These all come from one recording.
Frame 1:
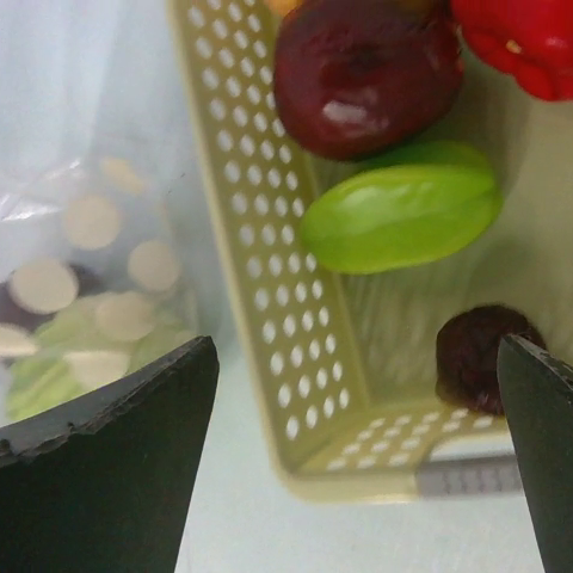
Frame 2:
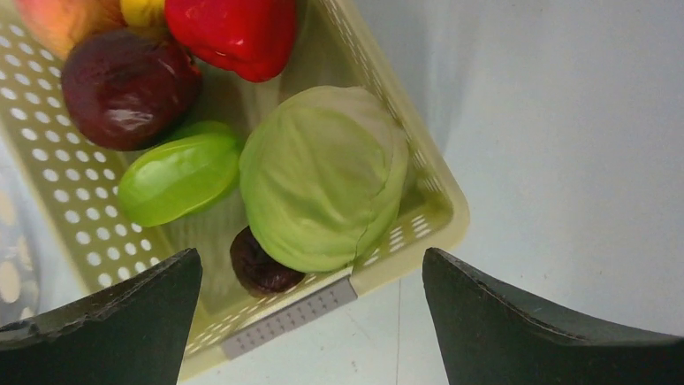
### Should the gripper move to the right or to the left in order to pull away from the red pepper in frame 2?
Right

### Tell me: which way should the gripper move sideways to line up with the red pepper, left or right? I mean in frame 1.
Right

